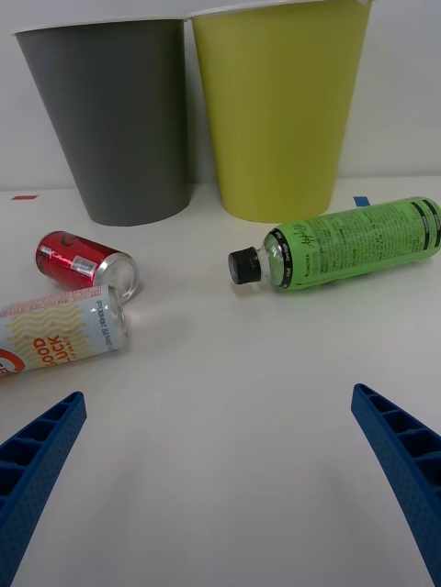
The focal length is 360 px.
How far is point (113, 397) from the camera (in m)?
0.258
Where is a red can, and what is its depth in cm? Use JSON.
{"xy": [84, 263], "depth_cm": 33.0}
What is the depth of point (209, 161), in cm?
59.1
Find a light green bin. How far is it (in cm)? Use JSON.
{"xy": [277, 111], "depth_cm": 38.6}
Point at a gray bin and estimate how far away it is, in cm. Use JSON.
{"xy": [120, 120], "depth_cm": 42.0}
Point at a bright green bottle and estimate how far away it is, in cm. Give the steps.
Position in the image: (344, 243)
Opposite edges: (329, 213), (344, 280)
Size in pixels = √((344 − 329)² + (280 − 213)²) = 69 px
Physical size ≈ 6.3 cm
Depth = focal length × physical size / size in pixels = 360 × 6.3 / 69 = 32.9 cm
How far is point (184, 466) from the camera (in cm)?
21.2
